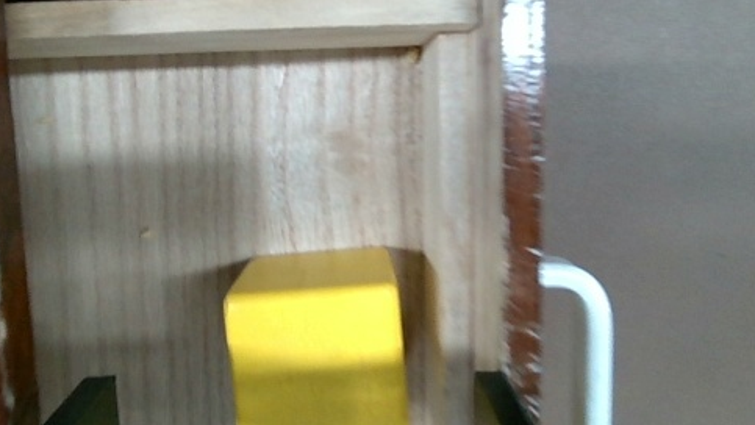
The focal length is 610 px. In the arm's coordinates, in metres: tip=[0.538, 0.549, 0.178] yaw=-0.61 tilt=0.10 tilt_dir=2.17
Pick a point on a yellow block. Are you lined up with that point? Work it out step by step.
Yellow block: pixel (313, 322)
Spot straight below the gripper: (297, 385)
Gap right in the image ≈ 0.005 m
Gap up in the image ≈ 0.021 m
Image right, in the arm's axes = (cos(yaw), sin(yaw)) = (cos(-0.61), sin(-0.61)) = (0.820, -0.573)
Image up, in the arm's axes = (-sin(yaw), cos(yaw)) = (0.573, 0.820)
Move = gap right * image right + gap up * image up = 0.005 * (0.820, -0.573) + 0.021 * (0.573, 0.820) = (0.016, 0.014) m
New position = tip + move = (0.538, 0.549) + (0.016, 0.014) = (0.554, 0.563) m
Length of the move = sqrt(0.016^2 + 0.014^2) = 0.021 m
Lined up (within 0.02 m)? 0.021 >= 0.02, so no
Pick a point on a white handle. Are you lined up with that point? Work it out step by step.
White handle: pixel (560, 275)
Spot straight below the gripper: (297, 385)
Gap right in the image ≈ 0.075 m
Gap up in the image ≈ 0.025 m
Image right, in the arm's axes = (cos(yaw), sin(yaw)) = (cos(-0.61), sin(-0.61)) = (0.820, -0.573)
Image up, in the arm's axes = (-sin(yaw), cos(yaw)) = (0.573, 0.820)
Move = gap right * image right + gap up * image up = 0.075 * (0.820, -0.573) + 0.025 * (0.573, 0.820) = (0.076, -0.022) m
New position = tip + move = (0.538, 0.549) + (0.076, -0.022) = (0.614, 0.527) m
Length of the move = sqrt(0.076^2 + (-0.022)^2) = 0.079 m
Lined up (within 0.02 m)? 0.079 >= 0.02, so no
